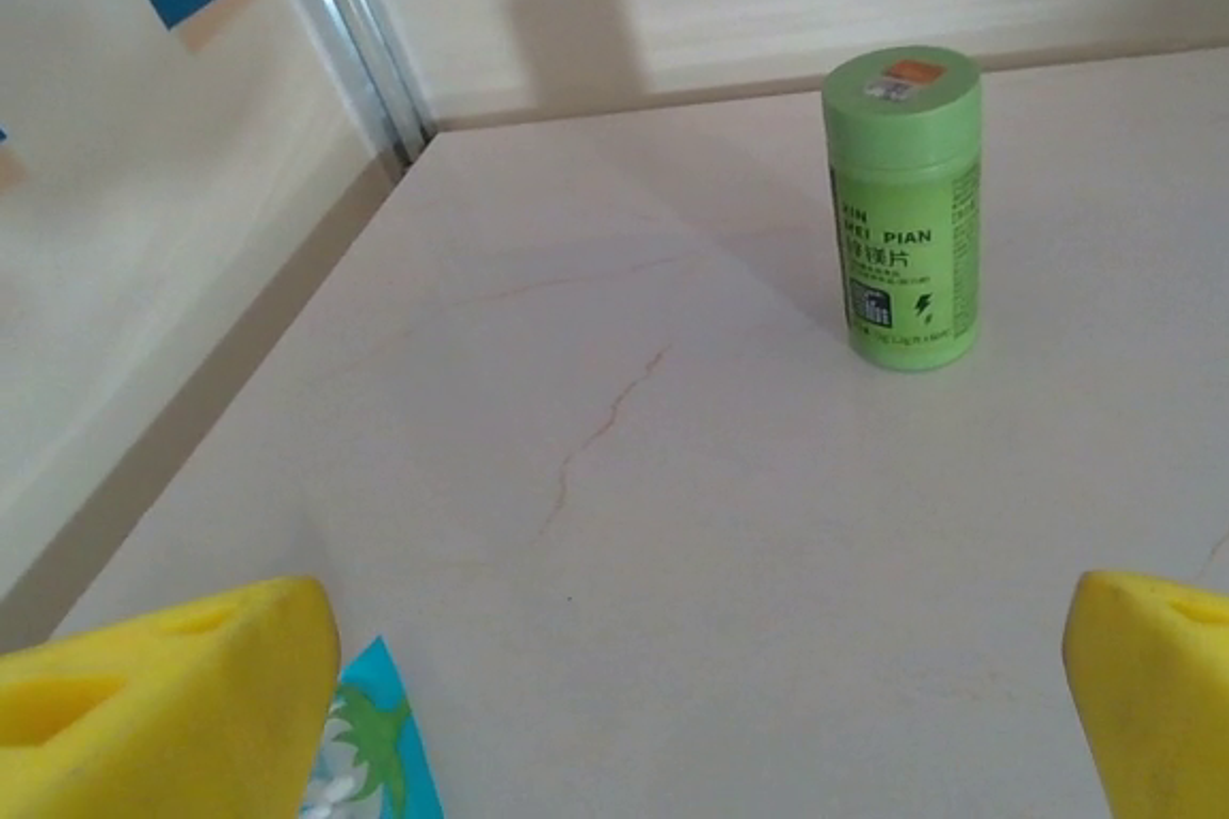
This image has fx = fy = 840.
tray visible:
NO.
